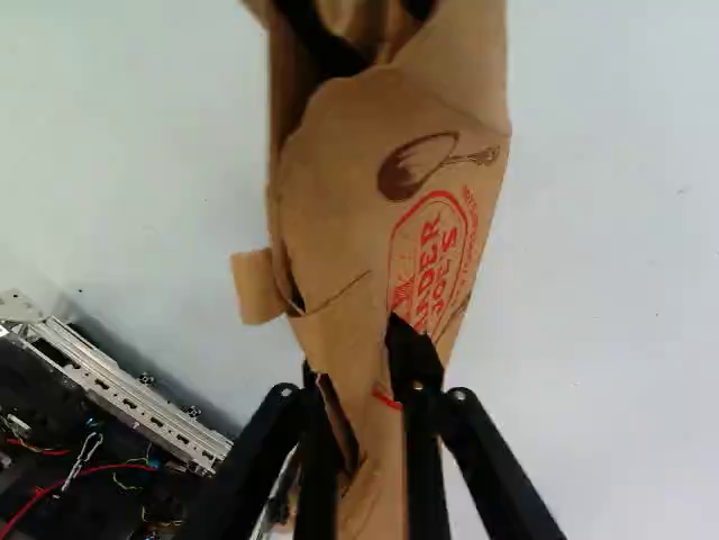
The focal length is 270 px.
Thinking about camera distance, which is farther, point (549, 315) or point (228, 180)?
point (549, 315)

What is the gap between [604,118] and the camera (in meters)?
0.322

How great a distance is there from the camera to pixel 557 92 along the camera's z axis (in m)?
0.315

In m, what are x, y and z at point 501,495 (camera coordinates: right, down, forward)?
(0.044, 0.070, 0.086)

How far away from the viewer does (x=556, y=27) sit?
0.290 m

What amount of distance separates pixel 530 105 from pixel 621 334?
389 millimetres

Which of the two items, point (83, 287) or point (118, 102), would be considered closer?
point (118, 102)

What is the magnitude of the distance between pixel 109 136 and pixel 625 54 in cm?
64.9

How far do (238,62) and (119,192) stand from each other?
24.9 cm

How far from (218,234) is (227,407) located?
0.346 meters

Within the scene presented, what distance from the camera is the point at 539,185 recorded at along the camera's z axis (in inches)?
13.93

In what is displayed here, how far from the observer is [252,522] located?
0.317 ft

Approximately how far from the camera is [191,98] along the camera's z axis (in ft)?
1.084

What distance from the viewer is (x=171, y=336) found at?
0.467 metres

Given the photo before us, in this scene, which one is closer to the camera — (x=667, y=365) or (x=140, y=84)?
(x=140, y=84)

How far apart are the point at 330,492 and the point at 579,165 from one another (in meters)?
0.442

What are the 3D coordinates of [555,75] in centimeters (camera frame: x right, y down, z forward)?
(22.0, -24.1, 30.8)

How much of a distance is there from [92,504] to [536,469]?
78.9 centimetres

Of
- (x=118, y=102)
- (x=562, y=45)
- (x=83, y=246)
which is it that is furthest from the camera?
(x=83, y=246)

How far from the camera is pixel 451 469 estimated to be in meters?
0.570

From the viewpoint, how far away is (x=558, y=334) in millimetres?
437

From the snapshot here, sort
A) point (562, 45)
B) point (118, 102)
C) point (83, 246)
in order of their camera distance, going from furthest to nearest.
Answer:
point (83, 246)
point (118, 102)
point (562, 45)

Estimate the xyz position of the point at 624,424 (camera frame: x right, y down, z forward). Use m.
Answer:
(0.497, 0.279, 0.506)
